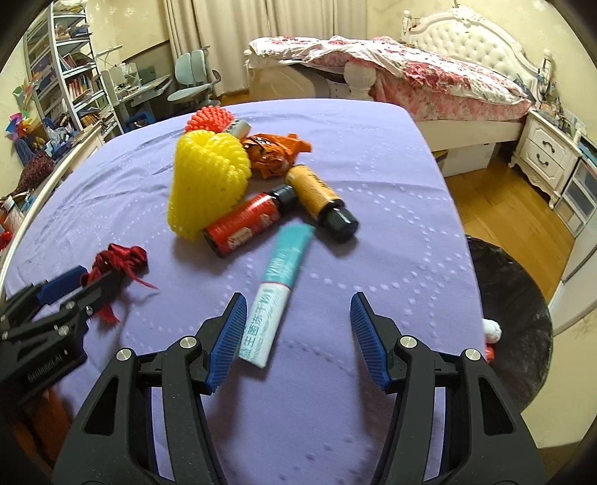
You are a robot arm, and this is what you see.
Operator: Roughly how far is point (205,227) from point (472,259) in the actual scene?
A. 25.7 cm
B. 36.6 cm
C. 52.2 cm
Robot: B
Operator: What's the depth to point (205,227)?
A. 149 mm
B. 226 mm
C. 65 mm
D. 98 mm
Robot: A
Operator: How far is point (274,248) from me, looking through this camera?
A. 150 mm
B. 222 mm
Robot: A
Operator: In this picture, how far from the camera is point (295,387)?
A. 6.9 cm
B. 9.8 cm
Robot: B
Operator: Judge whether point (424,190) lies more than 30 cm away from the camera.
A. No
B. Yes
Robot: A
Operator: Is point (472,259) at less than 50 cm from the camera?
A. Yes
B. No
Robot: A
